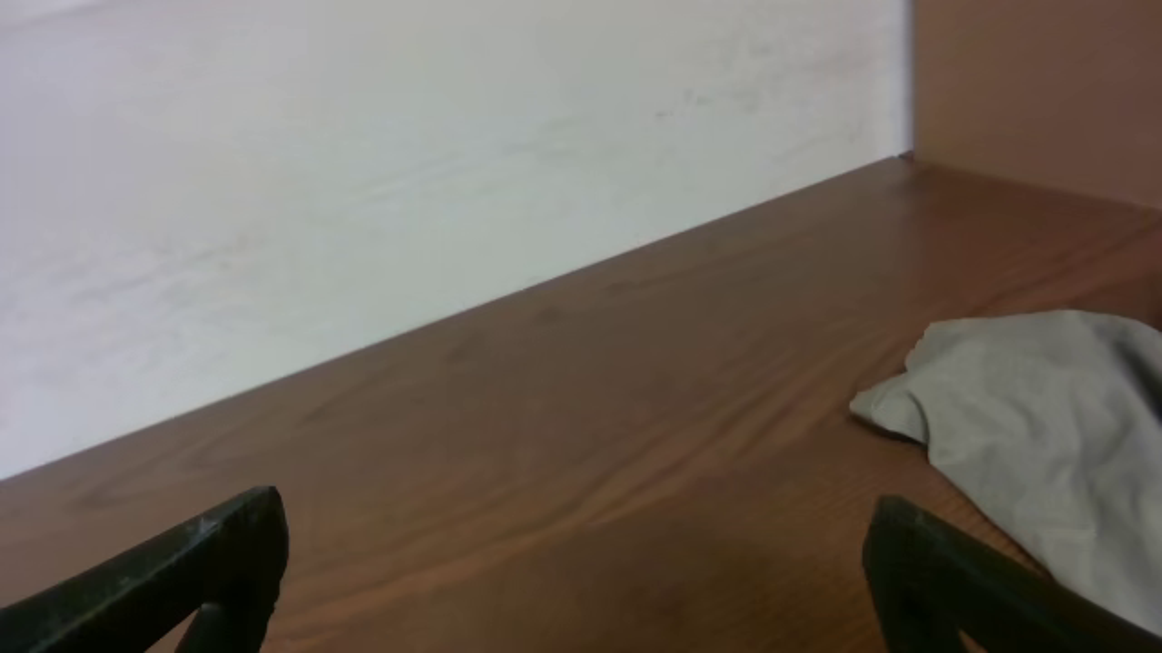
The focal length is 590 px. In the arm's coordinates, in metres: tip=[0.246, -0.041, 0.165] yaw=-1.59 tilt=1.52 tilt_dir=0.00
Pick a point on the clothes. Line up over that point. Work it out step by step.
Clothes: pixel (1064, 427)
Where the gripper would land: below the picture
Gap right in the picture ≈ 0.186 m
Gap up in the picture ≈ 0.152 m
Picture right, in the arm's axes = (cos(yaw), sin(yaw)) = (cos(-1.59), sin(-1.59)) = (-0.019, -1.000)
Picture up, in the arm's axes = (-sin(yaw), cos(yaw)) = (1.000, -0.019)
Move = gap right * picture right + gap up * picture up = 0.186 * (-0.019, -1.000) + 0.152 * (1.000, -0.019) = (0.148, -0.189) m
New position = tip + move = (0.246, -0.041) + (0.148, -0.189) = (0.394, -0.230) m
Distance to move = sqrt(0.148^2 + (-0.189)^2) = 0.240 m
Lined up before moving (within 0.02 m)? 0.240 >= 0.02, so no
